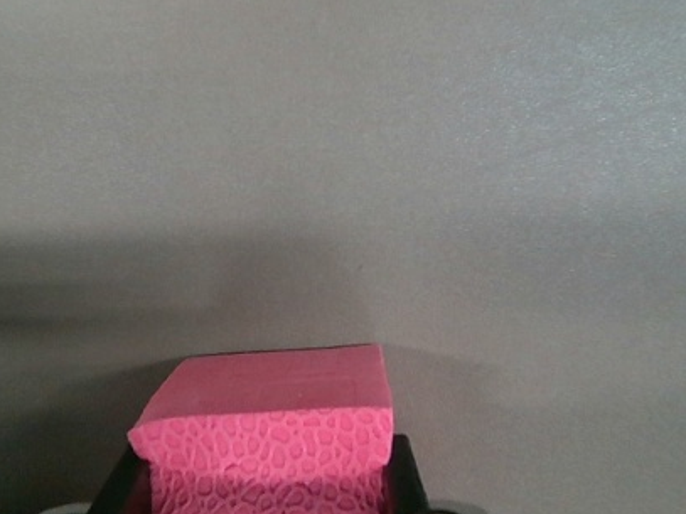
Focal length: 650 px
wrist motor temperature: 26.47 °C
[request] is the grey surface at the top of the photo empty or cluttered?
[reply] empty
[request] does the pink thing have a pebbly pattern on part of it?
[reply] yes, its front part has a raised pebbly pattern.
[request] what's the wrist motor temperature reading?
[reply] the wrist motor is reading 26.47 °C.
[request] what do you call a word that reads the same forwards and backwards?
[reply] it's called a palindrome.
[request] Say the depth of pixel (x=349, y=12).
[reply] approximately 19.2 cm
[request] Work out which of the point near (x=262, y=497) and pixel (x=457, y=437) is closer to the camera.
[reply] the point near (x=262, y=497)
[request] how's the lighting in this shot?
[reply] dim, with soft shadows
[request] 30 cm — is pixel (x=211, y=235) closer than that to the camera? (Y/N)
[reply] Y
